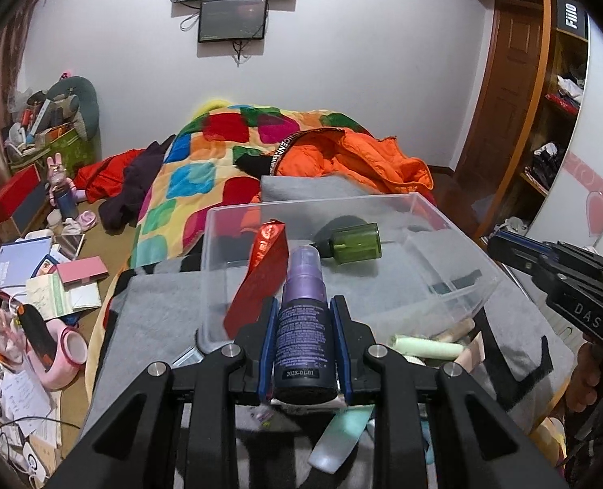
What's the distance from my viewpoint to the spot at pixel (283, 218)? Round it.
11 inches
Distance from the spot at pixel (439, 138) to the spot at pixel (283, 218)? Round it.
91 inches
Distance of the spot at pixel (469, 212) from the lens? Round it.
65 inches
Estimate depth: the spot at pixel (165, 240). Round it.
17 inches
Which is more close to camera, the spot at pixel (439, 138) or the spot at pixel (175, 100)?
the spot at pixel (175, 100)
